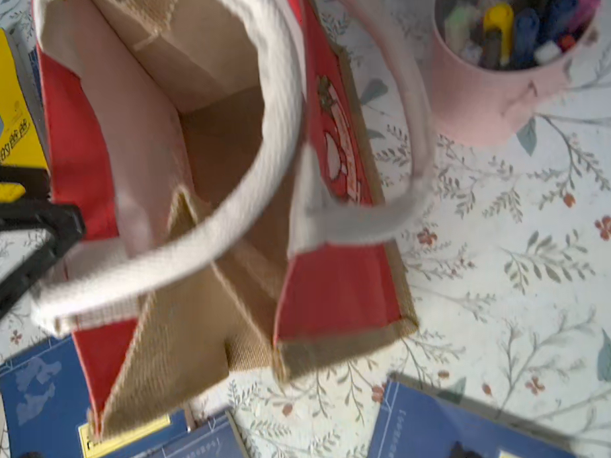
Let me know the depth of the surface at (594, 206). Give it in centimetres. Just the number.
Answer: 37.9
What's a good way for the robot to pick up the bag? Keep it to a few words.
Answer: Lift it by both rope handles.
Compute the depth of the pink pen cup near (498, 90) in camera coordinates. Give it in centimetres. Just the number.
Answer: 30.2
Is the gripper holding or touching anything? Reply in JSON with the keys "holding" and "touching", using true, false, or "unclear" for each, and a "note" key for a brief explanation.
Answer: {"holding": false, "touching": "unclear", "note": "A dark gripper finger at the left edge is close to a white rope handle of the bag, but contact can't be confirmed."}
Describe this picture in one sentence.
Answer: An open red and tan fabric bag with thick white rope handles sits on a floral-patterned surface, with blue books or booklets, a yellow item and a pink cup of pens and markers around it.
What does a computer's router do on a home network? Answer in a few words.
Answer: Directs traffic between devices and the internet.
